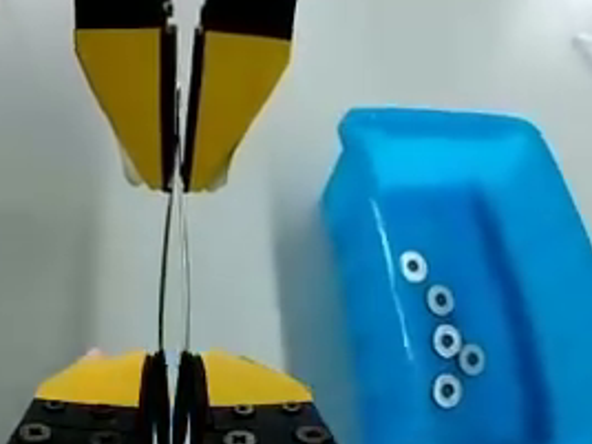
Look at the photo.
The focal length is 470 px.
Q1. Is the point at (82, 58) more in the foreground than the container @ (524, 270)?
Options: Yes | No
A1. Yes

